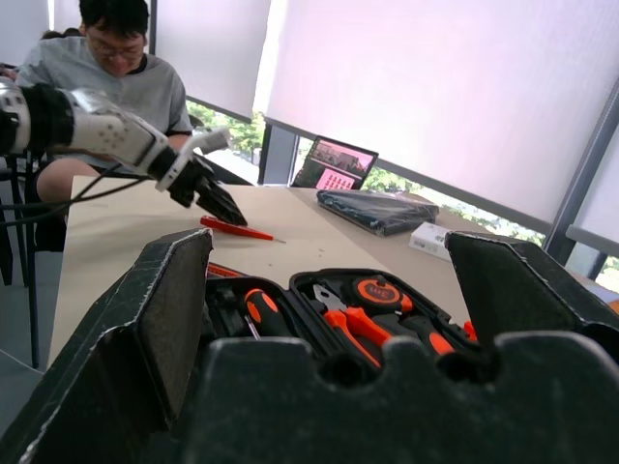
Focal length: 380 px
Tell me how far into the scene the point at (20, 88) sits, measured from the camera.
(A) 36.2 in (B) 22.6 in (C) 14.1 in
C
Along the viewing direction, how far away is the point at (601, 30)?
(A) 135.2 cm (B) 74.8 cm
B
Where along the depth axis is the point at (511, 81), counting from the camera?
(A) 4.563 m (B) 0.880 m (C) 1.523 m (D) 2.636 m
B
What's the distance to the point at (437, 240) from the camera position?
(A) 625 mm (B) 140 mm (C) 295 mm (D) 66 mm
A
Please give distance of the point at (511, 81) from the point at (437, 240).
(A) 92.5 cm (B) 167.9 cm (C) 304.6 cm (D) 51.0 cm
D
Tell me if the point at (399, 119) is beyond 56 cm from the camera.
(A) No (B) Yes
B
